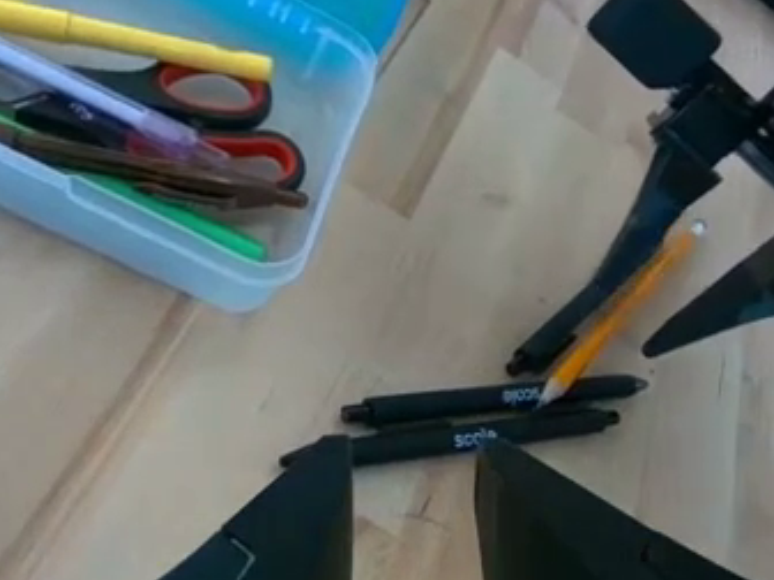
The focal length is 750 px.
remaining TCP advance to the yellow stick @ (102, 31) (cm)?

18.3 centimetres.

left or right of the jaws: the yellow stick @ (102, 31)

Left.

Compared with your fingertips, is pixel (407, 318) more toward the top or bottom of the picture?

Top.

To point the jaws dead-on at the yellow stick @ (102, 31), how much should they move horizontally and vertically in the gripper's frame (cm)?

9.6 centimetres to the left; 6.8 centimetres up.

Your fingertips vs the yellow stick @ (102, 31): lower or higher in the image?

Lower.

